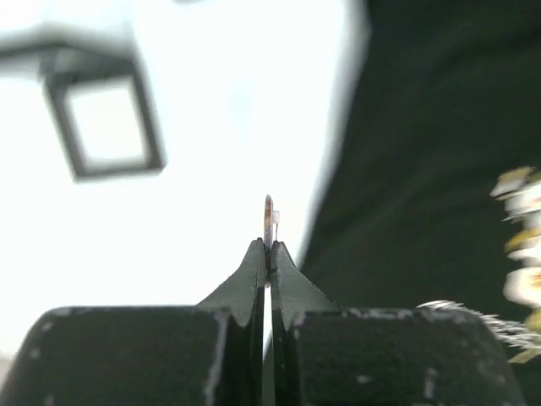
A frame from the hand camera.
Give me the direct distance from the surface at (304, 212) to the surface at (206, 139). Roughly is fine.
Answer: Approximately 8 centimeters
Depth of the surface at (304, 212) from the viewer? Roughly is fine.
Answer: Approximately 23 centimeters
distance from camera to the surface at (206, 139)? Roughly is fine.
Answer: Approximately 23 centimeters
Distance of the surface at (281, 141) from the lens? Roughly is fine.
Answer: Approximately 22 centimeters
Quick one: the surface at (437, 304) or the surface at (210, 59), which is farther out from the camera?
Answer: The surface at (437, 304)
